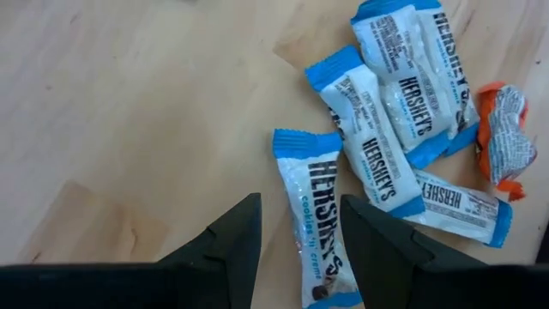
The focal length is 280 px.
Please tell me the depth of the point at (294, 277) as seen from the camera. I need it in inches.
5.4
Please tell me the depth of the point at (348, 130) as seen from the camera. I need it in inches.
5.2
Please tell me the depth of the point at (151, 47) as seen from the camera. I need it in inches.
4.6
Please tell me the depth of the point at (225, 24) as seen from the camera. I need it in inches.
5.0
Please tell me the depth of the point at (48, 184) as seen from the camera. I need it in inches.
4.1
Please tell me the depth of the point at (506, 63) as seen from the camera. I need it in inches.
7.3
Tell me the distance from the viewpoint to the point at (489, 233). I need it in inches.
6.3
